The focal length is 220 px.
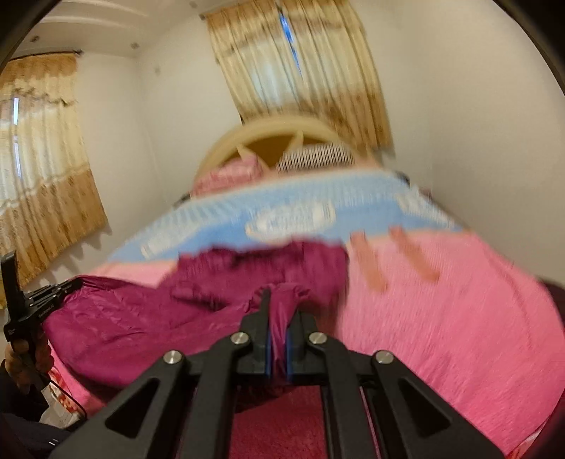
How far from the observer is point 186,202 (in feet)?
5.21

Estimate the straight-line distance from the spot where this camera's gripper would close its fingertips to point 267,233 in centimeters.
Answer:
61.1

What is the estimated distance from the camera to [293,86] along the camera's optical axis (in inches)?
64.13

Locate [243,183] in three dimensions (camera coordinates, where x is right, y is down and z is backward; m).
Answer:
(-0.260, -0.463, -1.671)

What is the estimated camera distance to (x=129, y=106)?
68.62 inches

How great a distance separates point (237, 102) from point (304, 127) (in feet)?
2.35

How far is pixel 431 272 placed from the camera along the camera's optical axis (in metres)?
0.37

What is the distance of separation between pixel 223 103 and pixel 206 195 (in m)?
1.04

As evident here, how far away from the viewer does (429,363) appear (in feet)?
0.71

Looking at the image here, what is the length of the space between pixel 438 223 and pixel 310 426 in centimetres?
66.3

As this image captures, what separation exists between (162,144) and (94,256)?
4.915ft

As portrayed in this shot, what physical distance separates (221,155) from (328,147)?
42.60 inches

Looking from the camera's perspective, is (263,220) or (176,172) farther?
(176,172)

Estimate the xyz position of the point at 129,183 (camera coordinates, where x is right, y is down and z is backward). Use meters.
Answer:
(-1.572, -0.623, -1.890)

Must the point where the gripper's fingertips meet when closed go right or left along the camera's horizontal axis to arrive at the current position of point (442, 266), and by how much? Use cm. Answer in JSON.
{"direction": "right", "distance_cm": 36.8}

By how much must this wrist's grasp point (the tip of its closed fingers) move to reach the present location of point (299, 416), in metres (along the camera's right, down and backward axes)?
(0.030, 0.194, -0.085)

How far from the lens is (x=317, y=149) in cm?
164.9

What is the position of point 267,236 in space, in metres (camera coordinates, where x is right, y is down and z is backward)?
(-0.027, -0.015, -0.710)

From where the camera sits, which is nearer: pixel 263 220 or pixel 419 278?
pixel 419 278

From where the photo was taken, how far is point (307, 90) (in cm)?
161.8

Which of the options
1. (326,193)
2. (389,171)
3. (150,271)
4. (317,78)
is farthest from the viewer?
(389,171)

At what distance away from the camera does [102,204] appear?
5.058ft

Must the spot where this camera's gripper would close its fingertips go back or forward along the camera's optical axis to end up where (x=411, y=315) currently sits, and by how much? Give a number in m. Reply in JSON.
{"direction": "forward", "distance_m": 0.174}

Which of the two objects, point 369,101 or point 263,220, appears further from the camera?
point 369,101

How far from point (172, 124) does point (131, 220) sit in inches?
46.14

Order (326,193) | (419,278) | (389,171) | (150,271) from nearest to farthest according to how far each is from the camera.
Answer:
(419,278) < (150,271) < (326,193) < (389,171)

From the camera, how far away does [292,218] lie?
31.79 inches
